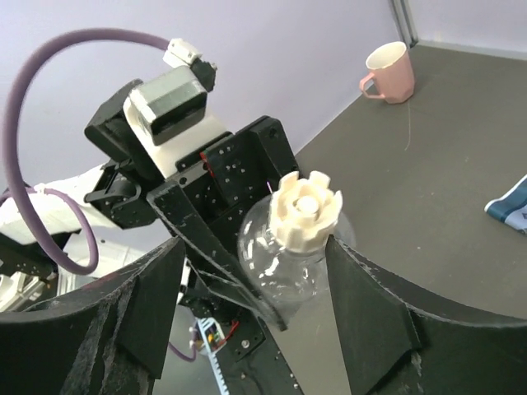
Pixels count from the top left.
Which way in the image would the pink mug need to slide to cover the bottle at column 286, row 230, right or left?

Left

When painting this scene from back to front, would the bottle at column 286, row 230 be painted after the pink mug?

Yes

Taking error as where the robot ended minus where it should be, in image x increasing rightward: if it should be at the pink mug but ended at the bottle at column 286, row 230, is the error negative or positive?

Negative

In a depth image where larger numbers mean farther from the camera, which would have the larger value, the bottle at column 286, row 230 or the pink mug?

The pink mug

